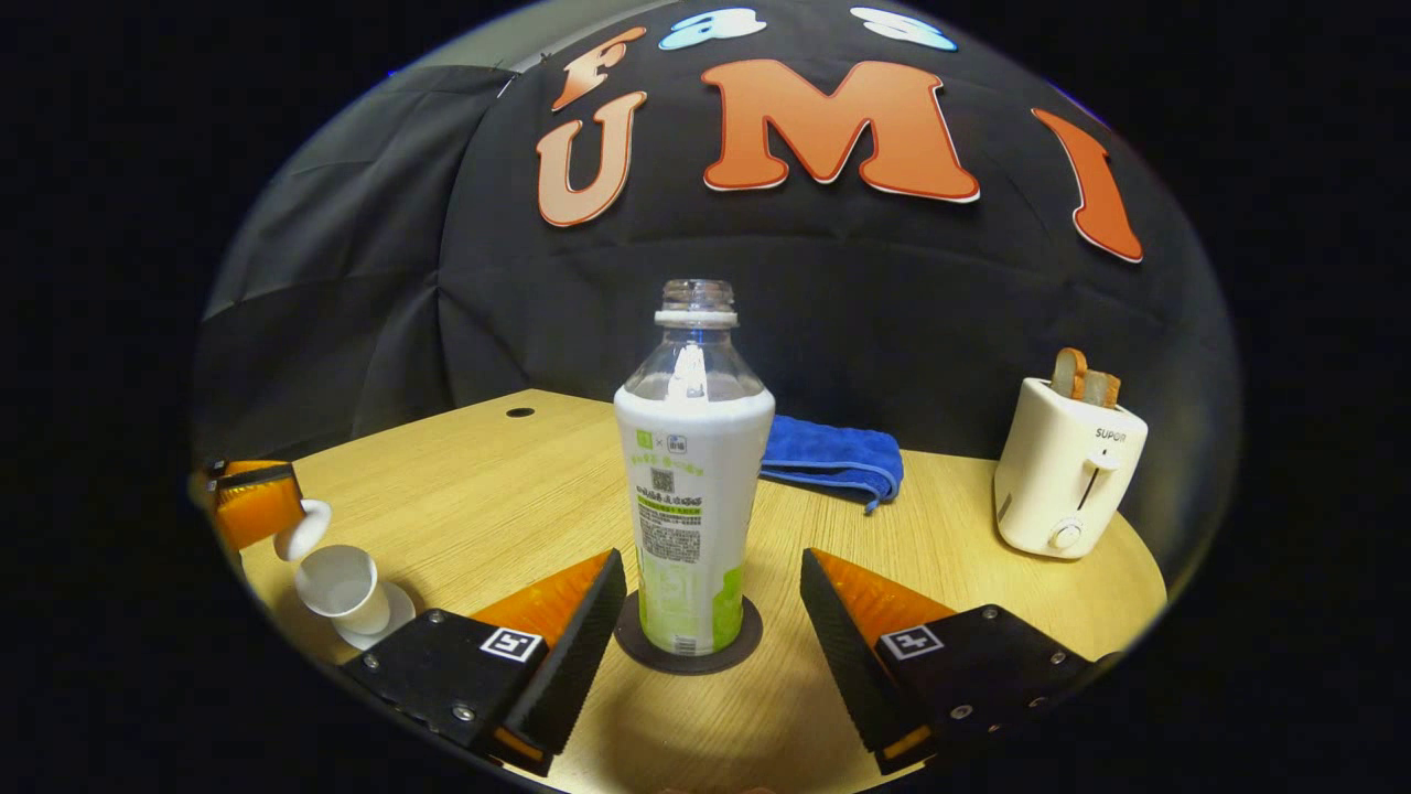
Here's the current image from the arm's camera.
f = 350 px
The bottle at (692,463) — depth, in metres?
0.103 m.
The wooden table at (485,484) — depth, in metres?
0.321 m.
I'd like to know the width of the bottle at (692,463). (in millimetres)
45 mm.
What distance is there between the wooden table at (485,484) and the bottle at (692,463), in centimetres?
33.1 cm.
